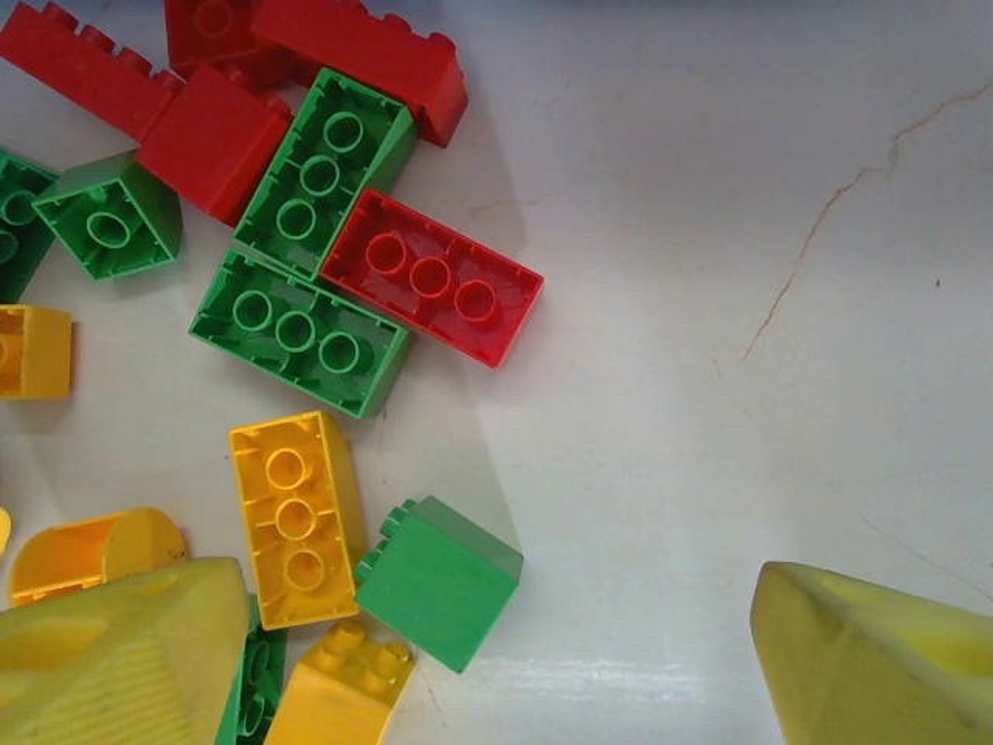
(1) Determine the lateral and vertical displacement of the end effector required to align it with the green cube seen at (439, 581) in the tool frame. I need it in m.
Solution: left: 0.017 m, down: 0.060 m
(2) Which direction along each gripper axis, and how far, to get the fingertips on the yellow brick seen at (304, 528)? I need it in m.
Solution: left: 0.062 m, down: 0.059 m, forward: 0.081 m
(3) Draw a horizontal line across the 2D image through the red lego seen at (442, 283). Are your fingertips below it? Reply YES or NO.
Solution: YES
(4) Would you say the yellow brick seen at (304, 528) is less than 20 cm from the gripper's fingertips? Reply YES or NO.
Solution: YES
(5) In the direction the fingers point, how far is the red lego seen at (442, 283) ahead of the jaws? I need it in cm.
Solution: ~11.5 cm
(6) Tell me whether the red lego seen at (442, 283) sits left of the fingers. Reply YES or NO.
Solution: YES
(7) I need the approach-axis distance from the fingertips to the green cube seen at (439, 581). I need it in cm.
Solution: ~6.0 cm
